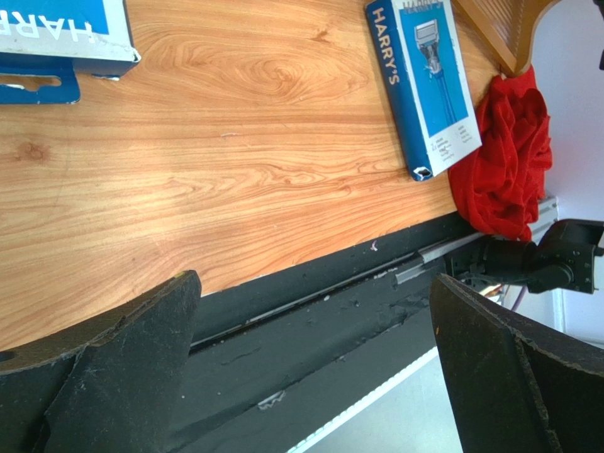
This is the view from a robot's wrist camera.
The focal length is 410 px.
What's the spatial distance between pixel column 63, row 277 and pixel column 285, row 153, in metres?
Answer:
They're about 0.194 m apart.
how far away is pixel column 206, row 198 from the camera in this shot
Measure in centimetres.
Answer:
31.2 cm, roughly.
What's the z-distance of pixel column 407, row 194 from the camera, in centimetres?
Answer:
It's about 47.1 cm away.
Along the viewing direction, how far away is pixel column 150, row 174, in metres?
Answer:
It's 0.285 m away.
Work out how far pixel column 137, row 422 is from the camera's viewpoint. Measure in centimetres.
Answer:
Roughly 9.8 cm from the viewpoint.
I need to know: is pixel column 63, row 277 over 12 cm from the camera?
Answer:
yes
